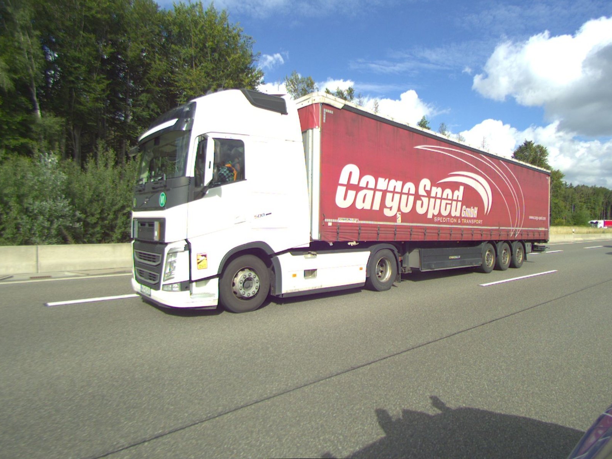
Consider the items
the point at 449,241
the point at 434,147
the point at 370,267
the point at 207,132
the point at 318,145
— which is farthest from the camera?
the point at 449,241

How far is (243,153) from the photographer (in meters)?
6.15

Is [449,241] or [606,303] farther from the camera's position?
[449,241]

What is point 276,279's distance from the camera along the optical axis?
6.91m

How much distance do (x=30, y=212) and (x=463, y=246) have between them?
25320 mm

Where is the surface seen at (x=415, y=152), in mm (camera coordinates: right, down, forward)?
(2811, -1899, 9645)

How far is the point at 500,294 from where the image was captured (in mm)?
8417

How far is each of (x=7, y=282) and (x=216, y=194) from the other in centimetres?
708

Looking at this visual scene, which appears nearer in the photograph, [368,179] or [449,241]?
[368,179]

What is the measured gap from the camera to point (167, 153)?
752cm

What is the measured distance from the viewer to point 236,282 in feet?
21.2

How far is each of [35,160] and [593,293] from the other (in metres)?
30.4

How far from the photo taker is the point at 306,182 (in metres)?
7.40

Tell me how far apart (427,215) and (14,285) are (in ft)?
33.9

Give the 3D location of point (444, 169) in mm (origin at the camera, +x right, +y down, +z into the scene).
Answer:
(3880, -1619, 10571)

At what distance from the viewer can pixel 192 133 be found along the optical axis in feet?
21.1

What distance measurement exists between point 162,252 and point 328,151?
12.5 ft

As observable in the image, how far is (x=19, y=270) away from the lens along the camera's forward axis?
419 inches

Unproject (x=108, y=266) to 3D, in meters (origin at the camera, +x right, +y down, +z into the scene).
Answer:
(-6.25, 1.12, 12.10)

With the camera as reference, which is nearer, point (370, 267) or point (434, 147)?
point (370, 267)

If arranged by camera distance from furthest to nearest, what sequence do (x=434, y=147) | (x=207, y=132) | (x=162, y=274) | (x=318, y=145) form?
(x=434, y=147), (x=318, y=145), (x=162, y=274), (x=207, y=132)

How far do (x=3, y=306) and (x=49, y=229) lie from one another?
1893cm

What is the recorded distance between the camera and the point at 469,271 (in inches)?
499
